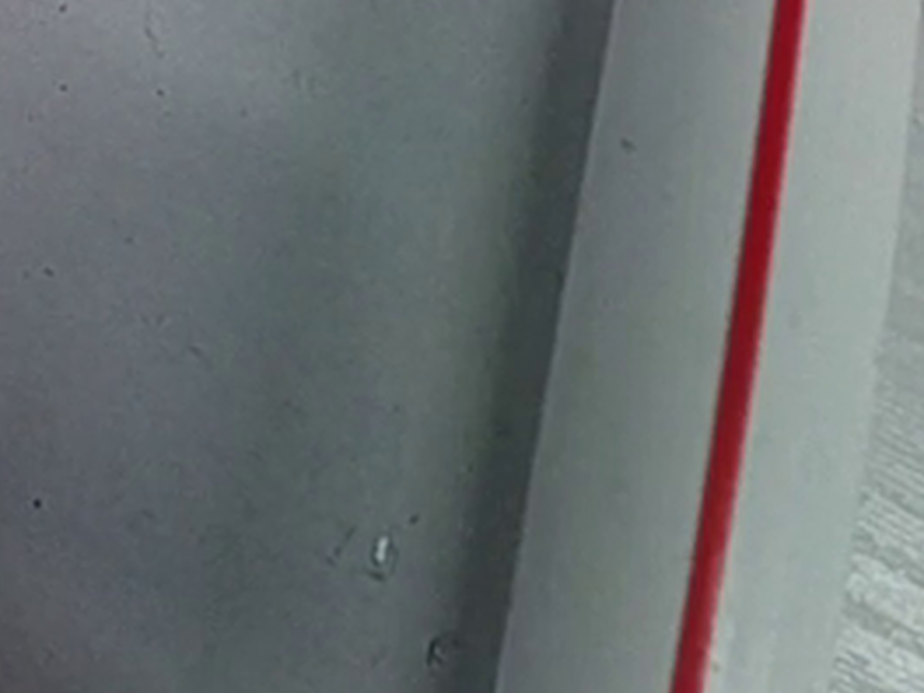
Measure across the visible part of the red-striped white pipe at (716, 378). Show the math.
Actual size ~ 2.8 cm
Endpoints: (557, 351), (867, 404)
Size in pixels = sqrt((867 - 557)**2 + (404 - 351)**2) = 314 px
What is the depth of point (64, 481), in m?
0.101
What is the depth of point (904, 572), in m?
0.102
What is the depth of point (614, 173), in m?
0.103
